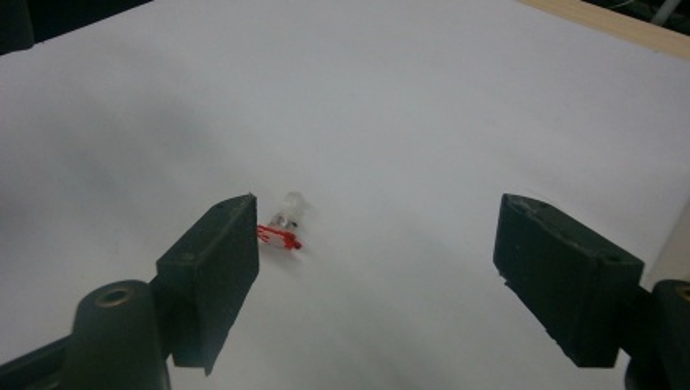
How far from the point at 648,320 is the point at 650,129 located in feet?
0.861

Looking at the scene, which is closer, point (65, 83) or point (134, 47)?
point (65, 83)

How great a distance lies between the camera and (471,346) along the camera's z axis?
0.550 feet

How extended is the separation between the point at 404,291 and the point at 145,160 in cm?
18.8

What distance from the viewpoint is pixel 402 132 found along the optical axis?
25.1 centimetres

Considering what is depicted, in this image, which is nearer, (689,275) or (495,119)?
(689,275)

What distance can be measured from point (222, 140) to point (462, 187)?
165 millimetres

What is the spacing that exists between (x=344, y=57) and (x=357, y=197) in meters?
0.146

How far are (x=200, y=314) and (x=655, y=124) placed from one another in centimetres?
32.6

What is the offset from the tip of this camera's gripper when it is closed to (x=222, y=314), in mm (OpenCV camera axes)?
(-35, 19, -37)

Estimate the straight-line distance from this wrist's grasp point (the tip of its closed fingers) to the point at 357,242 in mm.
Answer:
90

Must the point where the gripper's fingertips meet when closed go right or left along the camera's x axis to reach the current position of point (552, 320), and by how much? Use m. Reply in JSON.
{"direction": "right", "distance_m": 0.037}

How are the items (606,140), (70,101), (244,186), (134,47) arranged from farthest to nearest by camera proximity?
1. (134,47)
2. (70,101)
3. (606,140)
4. (244,186)

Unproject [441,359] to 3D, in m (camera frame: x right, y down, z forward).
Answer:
(0.045, 0.077, 0.164)

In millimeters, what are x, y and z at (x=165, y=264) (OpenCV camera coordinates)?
(-33, 13, 65)

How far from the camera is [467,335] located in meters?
0.171

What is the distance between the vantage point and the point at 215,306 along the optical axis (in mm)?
72

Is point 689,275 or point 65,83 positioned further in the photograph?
point 65,83

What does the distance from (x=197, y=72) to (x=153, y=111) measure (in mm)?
52

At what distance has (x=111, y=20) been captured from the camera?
0.336 meters

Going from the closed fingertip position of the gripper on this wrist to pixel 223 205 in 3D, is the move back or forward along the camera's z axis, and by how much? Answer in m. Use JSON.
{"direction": "back", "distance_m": 0.023}

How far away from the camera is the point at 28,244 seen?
199 mm

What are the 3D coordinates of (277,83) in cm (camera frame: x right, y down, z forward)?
(-5.3, -8.9, 28.2)

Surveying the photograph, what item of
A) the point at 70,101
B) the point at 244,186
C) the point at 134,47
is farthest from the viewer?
the point at 134,47

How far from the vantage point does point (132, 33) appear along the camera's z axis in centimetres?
32.4

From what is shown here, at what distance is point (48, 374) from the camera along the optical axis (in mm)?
55

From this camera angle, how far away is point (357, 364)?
0.163 meters
